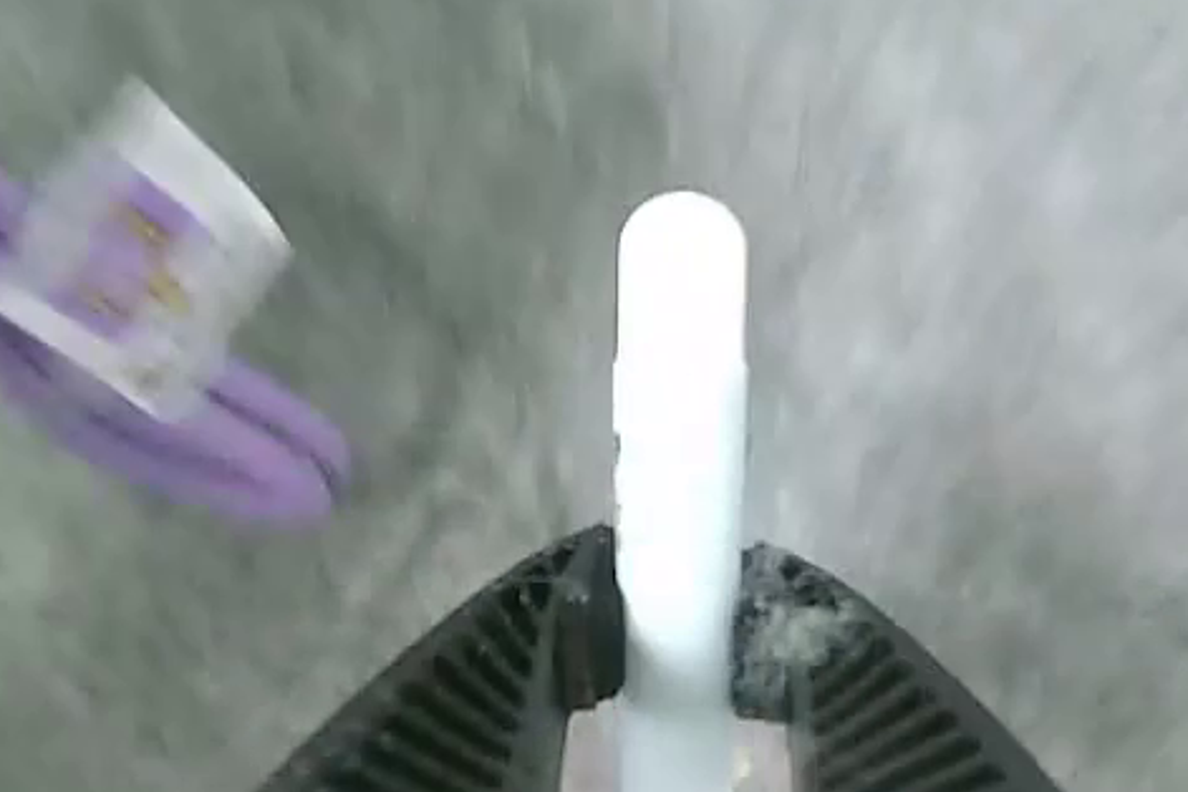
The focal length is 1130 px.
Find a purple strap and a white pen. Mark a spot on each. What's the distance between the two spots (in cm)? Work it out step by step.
Purple strap: at (167, 435), depth ≈ 20.2 cm
White pen: at (679, 435), depth ≈ 11.2 cm
Difference in the image plane ≈ 9.7 cm
Depth difference = 20.2 - 11.2 = 9.0 cm
Total distance = √(difference in the image plane² + depth difference²) = √(9.7² + 9.0²) = 13.2 cm
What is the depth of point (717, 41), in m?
0.217
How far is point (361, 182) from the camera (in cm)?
21.0
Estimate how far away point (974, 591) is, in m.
0.209
